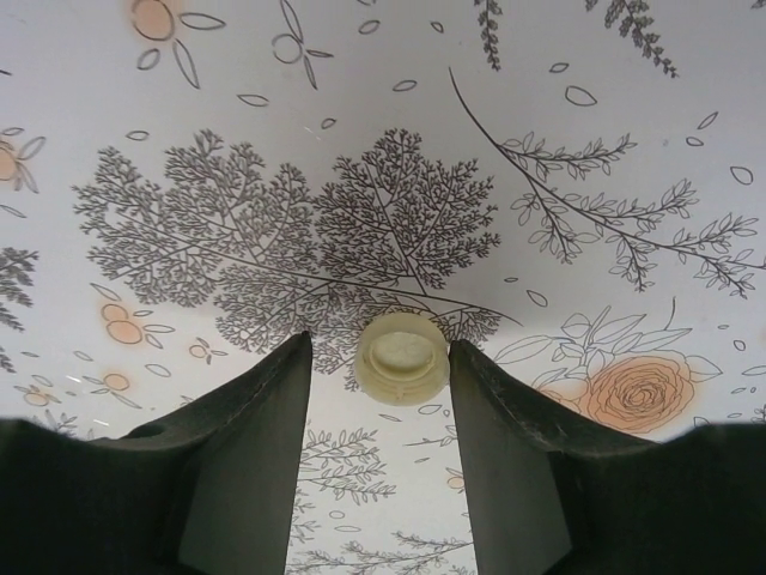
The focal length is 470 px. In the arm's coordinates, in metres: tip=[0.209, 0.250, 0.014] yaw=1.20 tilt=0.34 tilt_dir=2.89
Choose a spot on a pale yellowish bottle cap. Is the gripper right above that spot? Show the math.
Pale yellowish bottle cap: at (401, 356)
Where the gripper would land: (379, 346)
Offset right in the image ≈ 0.007 m
Offset up in the image ≈ -0.002 m
Image right, in the arm's axes = (cos(yaw), sin(yaw)) = (cos(1.20), sin(1.20)) = (0.362, 0.932)
Image up, in the arm's axes = (-sin(yaw), cos(yaw)) = (-0.932, 0.362)
Move = offset right · image right + offset up · image up = 0.007 · (0.362, 0.932) + (-0.002) · (-0.932, 0.362) = (0.004, 0.006) m
New position = tip + move = (0.209, 0.250) + (0.004, 0.006) = (0.213, 0.256) m
Distance to move = √(0.004² + 0.006²) = 0.007 m
Lined up (within 0.02 m)? 0.007 < 0.02, so yes
